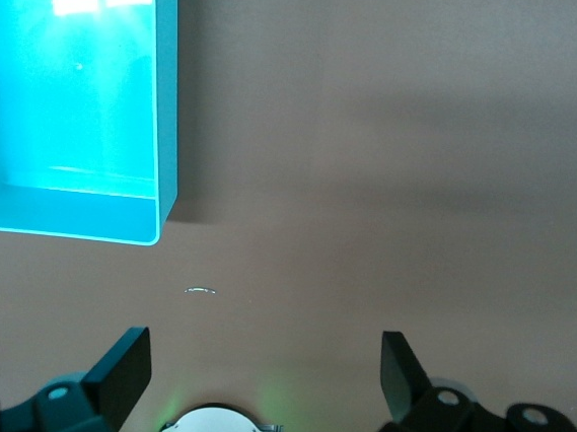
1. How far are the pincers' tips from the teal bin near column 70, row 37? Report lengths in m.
Approximately 0.425 metres.
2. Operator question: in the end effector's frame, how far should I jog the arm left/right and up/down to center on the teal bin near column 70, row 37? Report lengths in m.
Left 0.231 metres, up 0.221 metres.
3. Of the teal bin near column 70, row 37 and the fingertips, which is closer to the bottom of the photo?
The fingertips.
